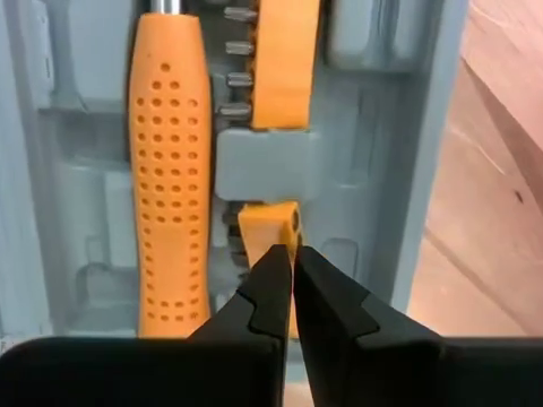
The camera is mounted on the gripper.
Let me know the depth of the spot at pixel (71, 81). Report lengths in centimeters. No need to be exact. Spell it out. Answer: ten centimetres
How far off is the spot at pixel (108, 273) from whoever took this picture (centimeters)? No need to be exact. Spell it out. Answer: twelve centimetres
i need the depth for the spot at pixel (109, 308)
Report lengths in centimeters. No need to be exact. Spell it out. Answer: thirteen centimetres
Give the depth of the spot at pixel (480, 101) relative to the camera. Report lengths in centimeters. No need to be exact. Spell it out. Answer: twelve centimetres
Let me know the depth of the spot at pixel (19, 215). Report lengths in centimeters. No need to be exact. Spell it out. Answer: eleven centimetres
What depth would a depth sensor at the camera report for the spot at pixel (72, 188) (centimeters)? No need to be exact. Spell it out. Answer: eleven centimetres
